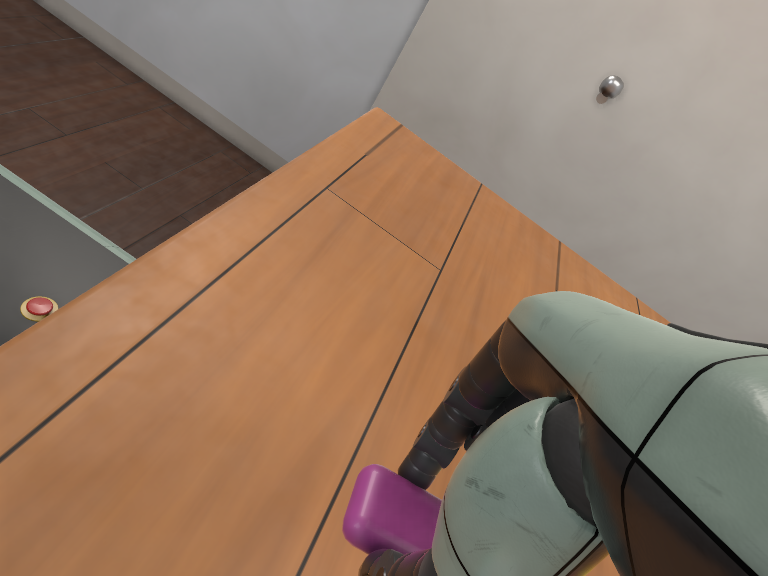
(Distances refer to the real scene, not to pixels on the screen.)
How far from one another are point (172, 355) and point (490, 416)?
210mm

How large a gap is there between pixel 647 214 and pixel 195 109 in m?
1.534

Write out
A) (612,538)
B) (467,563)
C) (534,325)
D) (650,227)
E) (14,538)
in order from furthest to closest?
(650,227) > (14,538) > (534,325) > (467,563) > (612,538)

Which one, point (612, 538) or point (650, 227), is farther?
point (650, 227)

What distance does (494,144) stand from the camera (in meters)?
1.373

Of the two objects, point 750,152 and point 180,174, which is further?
point 180,174

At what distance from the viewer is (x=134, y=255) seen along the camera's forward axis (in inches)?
46.71

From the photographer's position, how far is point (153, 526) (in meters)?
0.227

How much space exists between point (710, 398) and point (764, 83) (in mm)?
1430

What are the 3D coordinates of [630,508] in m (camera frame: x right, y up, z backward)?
(0.032, -0.029, -0.061)

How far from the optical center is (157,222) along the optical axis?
129.2 cm

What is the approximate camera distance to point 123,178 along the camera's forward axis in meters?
1.333

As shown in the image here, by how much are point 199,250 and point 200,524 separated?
193mm

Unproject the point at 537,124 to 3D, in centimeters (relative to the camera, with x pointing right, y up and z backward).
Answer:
(43.1, 45.9, -130.5)

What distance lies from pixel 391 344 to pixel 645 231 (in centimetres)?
125.1

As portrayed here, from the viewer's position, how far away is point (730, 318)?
141.3 cm

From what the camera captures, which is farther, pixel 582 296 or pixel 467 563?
pixel 582 296

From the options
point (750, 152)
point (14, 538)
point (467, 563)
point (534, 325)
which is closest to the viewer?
point (467, 563)

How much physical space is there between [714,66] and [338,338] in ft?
4.092

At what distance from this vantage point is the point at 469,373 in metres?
0.160

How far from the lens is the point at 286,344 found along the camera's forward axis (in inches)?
13.22

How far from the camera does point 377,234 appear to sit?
1.584 feet

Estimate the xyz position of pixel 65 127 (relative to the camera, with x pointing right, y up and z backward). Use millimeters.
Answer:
(-923, 465, -1348)
